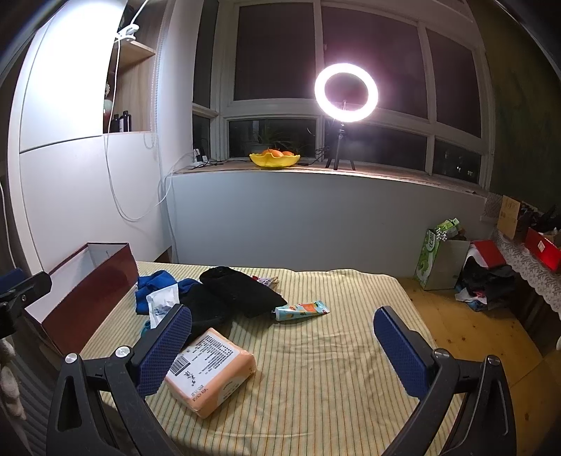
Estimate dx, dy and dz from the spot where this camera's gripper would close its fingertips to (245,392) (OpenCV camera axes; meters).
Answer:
(-0.047, 0.161, 0.102)

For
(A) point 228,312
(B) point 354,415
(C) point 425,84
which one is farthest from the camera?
(C) point 425,84

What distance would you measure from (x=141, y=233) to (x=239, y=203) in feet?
1.323

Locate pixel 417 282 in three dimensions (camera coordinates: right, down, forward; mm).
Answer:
(632, 185, 845)

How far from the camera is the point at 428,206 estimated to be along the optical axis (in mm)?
751

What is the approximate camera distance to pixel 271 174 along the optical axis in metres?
0.764

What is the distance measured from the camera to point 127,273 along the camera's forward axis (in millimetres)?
417

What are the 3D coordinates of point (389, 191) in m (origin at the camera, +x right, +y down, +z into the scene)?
(0.420, -0.197, 0.749)

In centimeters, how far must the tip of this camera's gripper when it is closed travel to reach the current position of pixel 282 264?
78.0

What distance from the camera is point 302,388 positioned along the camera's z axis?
23.9cm

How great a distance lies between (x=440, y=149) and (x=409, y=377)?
1903mm

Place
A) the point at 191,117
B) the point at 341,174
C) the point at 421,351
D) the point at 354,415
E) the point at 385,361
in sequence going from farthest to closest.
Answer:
1. the point at 191,117
2. the point at 341,174
3. the point at 385,361
4. the point at 354,415
5. the point at 421,351

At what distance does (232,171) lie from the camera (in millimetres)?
775

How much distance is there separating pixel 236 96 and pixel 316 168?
950mm

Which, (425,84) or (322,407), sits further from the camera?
(425,84)

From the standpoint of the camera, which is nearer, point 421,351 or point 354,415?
point 421,351

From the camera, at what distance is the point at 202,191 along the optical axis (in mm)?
808

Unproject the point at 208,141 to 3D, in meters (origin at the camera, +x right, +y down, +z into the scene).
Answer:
(-0.501, -0.692, 1.322)

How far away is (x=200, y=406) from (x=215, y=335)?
0.362ft

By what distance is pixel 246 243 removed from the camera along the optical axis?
88.2 cm

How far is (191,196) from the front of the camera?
0.819m

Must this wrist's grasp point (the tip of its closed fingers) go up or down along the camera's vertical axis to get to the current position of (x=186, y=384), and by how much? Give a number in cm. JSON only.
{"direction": "down", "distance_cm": 13.1}

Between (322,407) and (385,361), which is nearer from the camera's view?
(322,407)

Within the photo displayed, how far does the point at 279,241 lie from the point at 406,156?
125.7 centimetres

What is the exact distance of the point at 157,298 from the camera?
337 mm

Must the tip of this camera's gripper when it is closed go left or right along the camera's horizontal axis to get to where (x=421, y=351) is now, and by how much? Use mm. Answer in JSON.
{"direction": "right", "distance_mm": 54}
